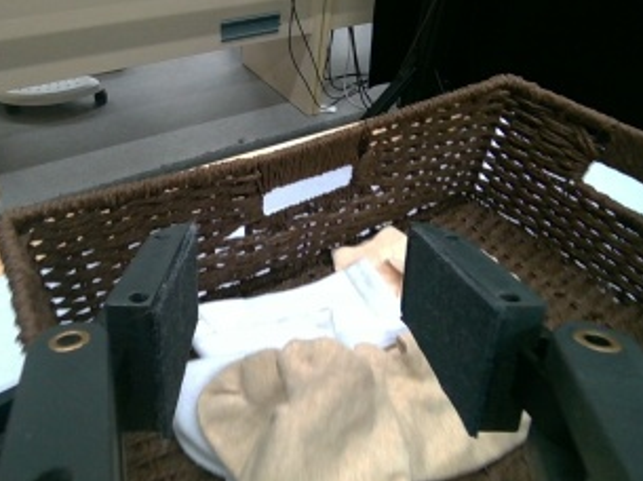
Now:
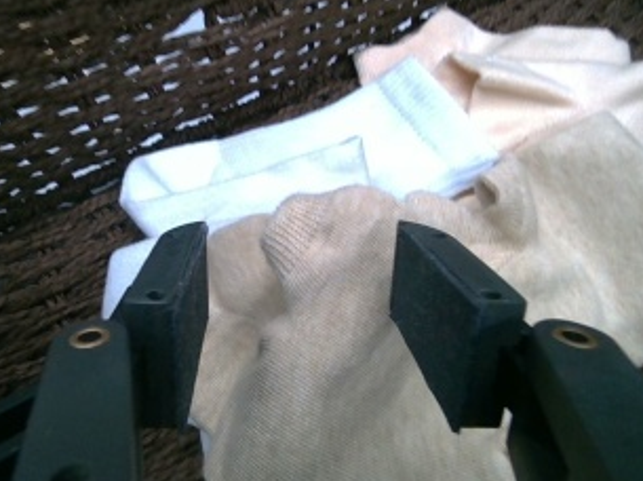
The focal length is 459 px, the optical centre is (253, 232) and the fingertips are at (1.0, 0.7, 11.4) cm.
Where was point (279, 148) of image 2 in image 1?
[282, 308]
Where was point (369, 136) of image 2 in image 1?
[338, 305]
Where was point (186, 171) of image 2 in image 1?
[224, 318]
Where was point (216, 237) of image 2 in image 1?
[247, 360]
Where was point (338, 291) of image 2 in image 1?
[313, 389]
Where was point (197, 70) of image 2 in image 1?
[237, 257]
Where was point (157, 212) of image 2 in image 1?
[207, 342]
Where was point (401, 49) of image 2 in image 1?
[360, 250]
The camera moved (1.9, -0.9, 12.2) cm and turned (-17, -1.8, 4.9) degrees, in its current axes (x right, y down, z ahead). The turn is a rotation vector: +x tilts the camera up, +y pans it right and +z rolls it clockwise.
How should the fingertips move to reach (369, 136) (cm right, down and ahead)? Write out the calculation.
In image 1: (338, 305)
Lens distortion: small
Without the rotation = (338, 305) rotated by (17, 1.8, -4.9) degrees = (353, 160)
Disparity in y = 160 - 136 = 24 px
Pixels from centre = 160 - 232 = -72 px
Depth = (focal length * move down - pixels from centre * move ahead) / disparity = (459 * (-0.9) - (-72) * 12.2) / 24 = (-413.1 - (-878.4)) / 24 = 465.3 / 24 = 19.4 cm
Right of the camera = (x - centre x) * depth / focal length = (369 - 253) * 19.4 / 459 = 4.9 cm
Down from the camera = (y - centre y) * depth / focal length = (136 - 232) * 19.4 / 459 = -4.1 cm
Offset = (right, down, depth) - fingertips = (4.9, -4.1, 19.4) - (1.0, 0.7, 11.4) = (3.9, -4.8, 8.0) cm
Would the fingertips close on that exact spot? no
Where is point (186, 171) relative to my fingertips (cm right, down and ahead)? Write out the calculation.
In image 1: (224, 318)
Lens distortion: small
Without the rotation = (224, 318) rotated by (17, 1.8, -4.9) degrees = (240, 182)
Disparity in x = 240 - 186 = 54 px
Pixels from centre = 240 - 253 = -13 px
Depth = (focal length * move right - pixels from centre * move ahead) / disparity = (459 * 1.9 - (-13) * 12.2) / 54 = (872.1 - (-158.6)) / 54 = 1030.7 / 54 = 19.1 cm
Right of the camera = (x - centre x) * depth / focal length = (186 - 253) * 19.1 / 459 = -2.8 cm
Down from the camera = (y - centre y) * depth / focal length = (171 - 232) * 19.1 / 459 = -2.5 cm
Offset = (right, down, depth) - fingertips = (-2.8, -2.5, 19.1) - (1.0, 0.7, 11.4) = (-3.8, -3.2, 7.7) cm
Would the fingertips close on that exact spot? no
